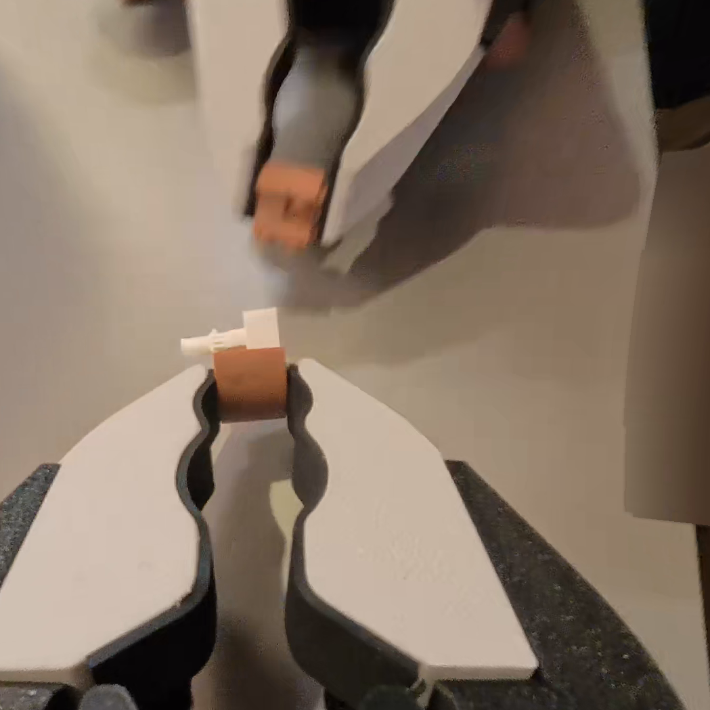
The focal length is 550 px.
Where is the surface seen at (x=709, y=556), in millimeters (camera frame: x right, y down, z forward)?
(88, 53, 155)

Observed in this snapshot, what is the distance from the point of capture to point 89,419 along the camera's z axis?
0.163 metres

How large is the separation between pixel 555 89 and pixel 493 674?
0.202 metres

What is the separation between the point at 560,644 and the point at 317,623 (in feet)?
0.095

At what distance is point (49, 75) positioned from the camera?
0.241 m

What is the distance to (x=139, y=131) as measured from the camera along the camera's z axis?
220mm

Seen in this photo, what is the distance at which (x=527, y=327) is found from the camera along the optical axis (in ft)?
0.566

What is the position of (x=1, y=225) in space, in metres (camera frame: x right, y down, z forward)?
(-0.143, -0.052, 0.203)

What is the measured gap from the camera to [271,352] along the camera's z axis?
0.121 meters

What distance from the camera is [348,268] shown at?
0.606ft

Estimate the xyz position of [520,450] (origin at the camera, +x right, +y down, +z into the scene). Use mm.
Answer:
(42, 27, 155)

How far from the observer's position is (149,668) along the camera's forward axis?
61 mm

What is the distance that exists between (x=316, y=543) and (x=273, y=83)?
118 mm

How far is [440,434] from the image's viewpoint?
15.8cm

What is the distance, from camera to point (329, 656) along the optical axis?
0.223ft
